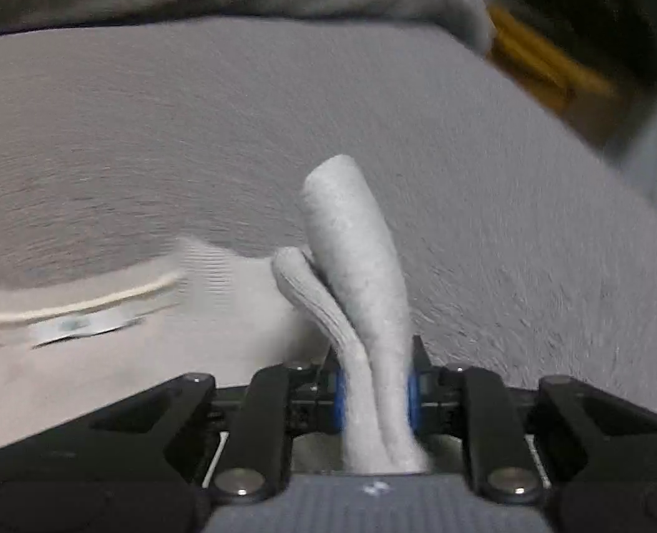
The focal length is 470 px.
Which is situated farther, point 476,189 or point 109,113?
point 476,189

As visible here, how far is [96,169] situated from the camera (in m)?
0.33

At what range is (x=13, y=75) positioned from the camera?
37.5 centimetres

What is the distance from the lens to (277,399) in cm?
9.3

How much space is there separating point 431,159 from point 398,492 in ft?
1.42

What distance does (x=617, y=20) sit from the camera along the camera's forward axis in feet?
4.00

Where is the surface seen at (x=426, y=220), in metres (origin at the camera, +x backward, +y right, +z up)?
(-0.391, 0.083, 0.039)

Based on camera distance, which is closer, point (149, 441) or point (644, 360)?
point (149, 441)

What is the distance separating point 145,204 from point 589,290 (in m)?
0.39

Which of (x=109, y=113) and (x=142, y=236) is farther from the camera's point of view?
(x=109, y=113)

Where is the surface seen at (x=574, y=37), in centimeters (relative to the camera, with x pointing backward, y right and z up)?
(-138.5, 89.0, 83.6)

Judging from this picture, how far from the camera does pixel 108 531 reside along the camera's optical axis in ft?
0.16

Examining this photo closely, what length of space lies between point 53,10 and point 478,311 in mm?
625

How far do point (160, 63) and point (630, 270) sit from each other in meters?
0.56

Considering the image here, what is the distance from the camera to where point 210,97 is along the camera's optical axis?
1.403ft

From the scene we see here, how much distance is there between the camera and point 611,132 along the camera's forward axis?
1499 mm

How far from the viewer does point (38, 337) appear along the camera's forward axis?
0.23 m

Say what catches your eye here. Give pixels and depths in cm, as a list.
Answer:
- grey bed (178,118): 39.3 cm
- light grey knit garment (103,355): 24.2 cm
- dark screen (602,0): 123.6 cm
- wooden stand (546,68): 123.8 cm
